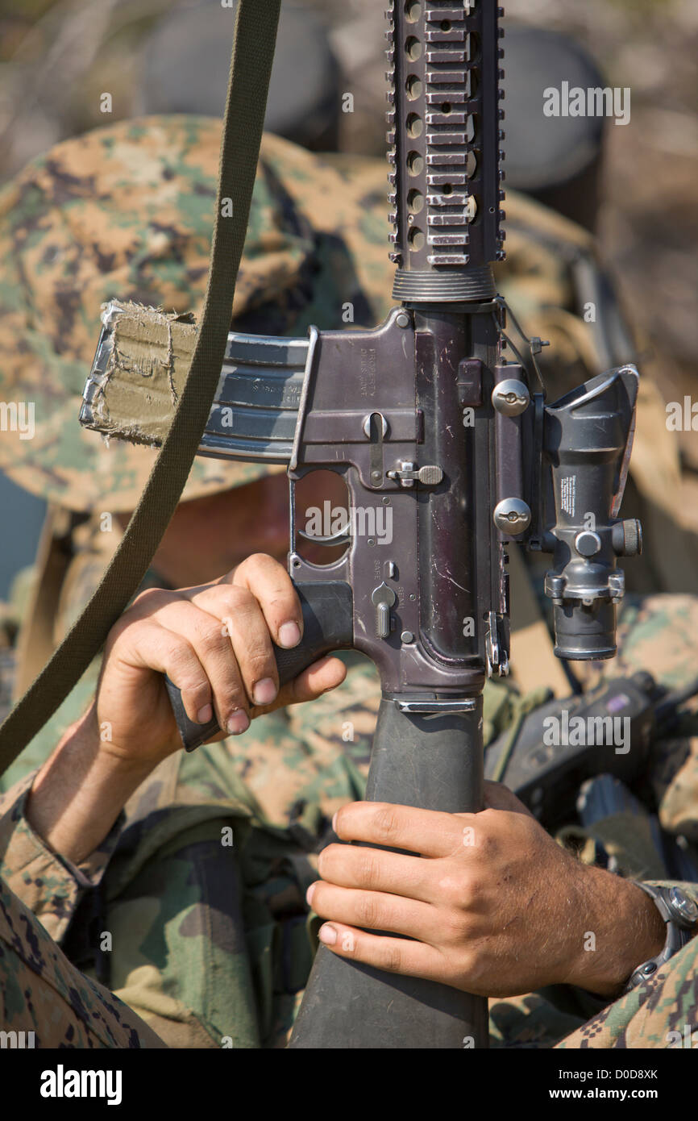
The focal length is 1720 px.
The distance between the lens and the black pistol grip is 87.1 centimetres.
